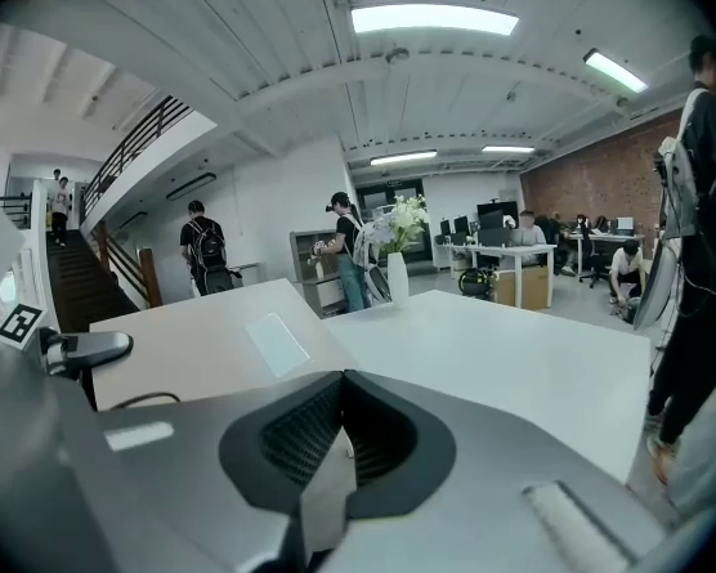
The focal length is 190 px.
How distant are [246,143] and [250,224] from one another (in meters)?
1.34

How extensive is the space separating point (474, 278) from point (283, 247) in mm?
2957

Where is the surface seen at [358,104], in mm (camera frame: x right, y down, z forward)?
(41, -2390, 1992)

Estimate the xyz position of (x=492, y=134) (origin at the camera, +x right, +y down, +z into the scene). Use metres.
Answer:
(2.730, -2.976, 2.841)

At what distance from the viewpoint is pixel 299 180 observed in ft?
9.28

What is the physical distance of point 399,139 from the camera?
3.10 metres

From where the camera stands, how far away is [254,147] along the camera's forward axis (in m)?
2.45

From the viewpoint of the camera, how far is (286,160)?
108.30 inches

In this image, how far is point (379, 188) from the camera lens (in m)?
4.54

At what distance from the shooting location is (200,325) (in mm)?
221

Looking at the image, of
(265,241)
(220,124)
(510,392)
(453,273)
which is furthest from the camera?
(453,273)

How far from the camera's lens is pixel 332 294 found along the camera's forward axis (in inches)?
97.43

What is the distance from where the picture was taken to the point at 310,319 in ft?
1.08

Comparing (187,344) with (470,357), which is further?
(470,357)

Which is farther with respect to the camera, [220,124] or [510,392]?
[220,124]

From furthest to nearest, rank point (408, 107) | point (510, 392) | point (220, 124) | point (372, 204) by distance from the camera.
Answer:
point (372, 204)
point (408, 107)
point (220, 124)
point (510, 392)

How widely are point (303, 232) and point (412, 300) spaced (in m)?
1.85

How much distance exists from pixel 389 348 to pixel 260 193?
3437 millimetres

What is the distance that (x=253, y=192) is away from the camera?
9.473 ft

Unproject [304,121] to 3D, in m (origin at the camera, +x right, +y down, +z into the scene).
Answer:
(-0.721, -2.306, 2.154)

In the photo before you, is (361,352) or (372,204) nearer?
(361,352)

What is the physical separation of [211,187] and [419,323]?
4244 millimetres

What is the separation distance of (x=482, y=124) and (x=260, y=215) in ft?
13.96
